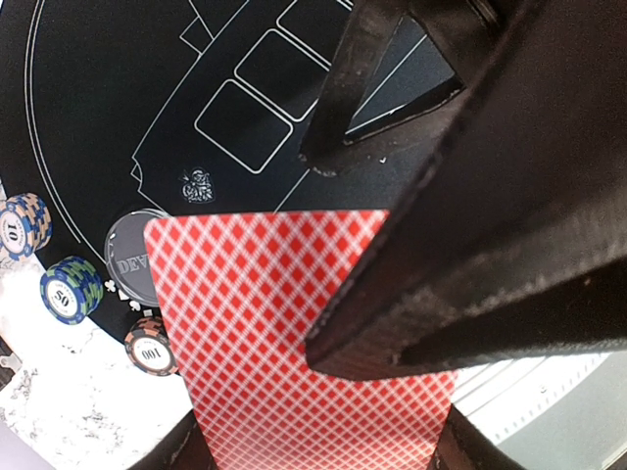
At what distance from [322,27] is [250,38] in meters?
0.04

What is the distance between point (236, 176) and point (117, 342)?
0.15m

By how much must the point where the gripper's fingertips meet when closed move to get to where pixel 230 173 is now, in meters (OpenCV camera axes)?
(-0.049, -0.090, 0.080)

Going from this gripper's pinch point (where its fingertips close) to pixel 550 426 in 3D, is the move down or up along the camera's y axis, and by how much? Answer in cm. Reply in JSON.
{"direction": "down", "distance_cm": 16.2}

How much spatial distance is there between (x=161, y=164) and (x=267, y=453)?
0.511 feet

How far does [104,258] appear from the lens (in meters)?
0.18

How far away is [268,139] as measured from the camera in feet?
0.55

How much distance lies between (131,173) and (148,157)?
1.5cm

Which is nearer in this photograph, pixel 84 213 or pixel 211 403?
pixel 211 403

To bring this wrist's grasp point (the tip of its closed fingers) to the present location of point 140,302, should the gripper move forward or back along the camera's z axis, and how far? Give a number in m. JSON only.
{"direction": "forward", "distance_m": 0.092}

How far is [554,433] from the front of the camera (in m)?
0.29

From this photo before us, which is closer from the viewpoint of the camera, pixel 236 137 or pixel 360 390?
pixel 360 390

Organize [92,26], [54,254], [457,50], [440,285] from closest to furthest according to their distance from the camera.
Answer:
[440,285], [457,50], [92,26], [54,254]

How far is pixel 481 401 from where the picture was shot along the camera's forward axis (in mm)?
248

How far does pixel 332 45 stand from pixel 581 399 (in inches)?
16.89

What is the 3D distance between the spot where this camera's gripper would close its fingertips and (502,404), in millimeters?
254

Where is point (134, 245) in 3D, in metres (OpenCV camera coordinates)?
(-0.109, 0.002, 0.174)

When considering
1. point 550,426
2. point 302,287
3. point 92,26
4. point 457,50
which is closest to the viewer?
point 302,287

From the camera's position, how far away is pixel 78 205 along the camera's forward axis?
17.1 centimetres

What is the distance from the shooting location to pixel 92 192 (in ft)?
0.56

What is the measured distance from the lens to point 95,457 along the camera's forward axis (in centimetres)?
25.6

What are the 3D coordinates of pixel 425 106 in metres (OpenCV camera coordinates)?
(0.035, -0.045, 0.099)

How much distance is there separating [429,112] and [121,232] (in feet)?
0.57

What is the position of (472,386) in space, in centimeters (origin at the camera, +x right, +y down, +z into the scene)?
(12.8, 12.1, 23.9)

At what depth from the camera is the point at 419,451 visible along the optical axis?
0.07 meters

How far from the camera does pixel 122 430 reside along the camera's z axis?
23.9 centimetres

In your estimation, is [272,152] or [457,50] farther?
[272,152]
